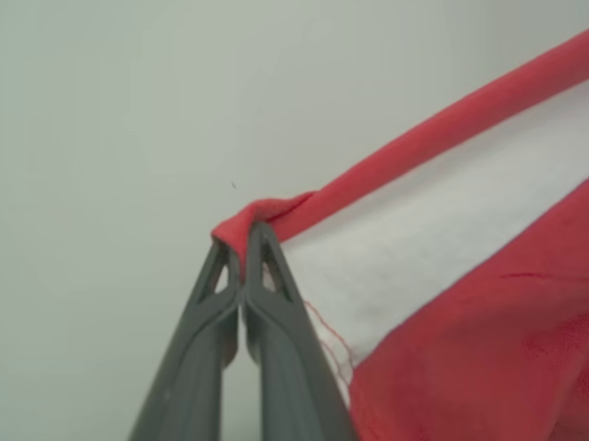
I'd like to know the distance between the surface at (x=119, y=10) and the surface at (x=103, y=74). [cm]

7

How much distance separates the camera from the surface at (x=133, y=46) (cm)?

41

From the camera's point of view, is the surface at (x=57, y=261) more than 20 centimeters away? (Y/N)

Y

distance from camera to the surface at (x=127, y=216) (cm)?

43

